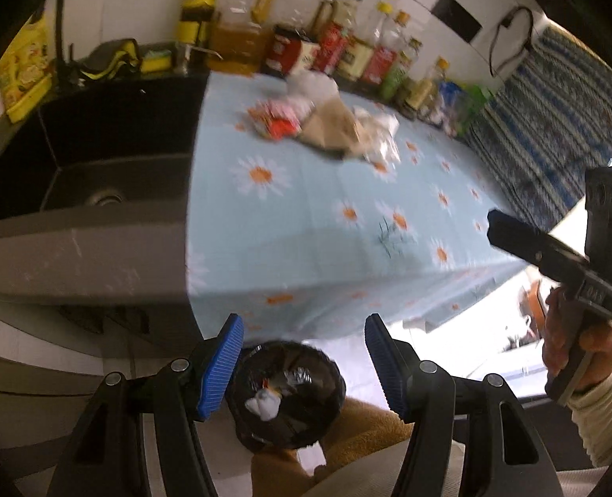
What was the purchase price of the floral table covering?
The photo cannot show that.

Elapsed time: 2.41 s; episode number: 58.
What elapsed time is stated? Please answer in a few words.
2.41 s

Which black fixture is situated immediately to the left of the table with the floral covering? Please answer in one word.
Sink

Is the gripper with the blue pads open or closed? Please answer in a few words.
The gripper is open.

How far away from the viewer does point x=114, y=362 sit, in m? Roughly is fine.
0.67 meters

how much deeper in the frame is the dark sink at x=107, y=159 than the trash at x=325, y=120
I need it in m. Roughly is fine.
0.10 meters

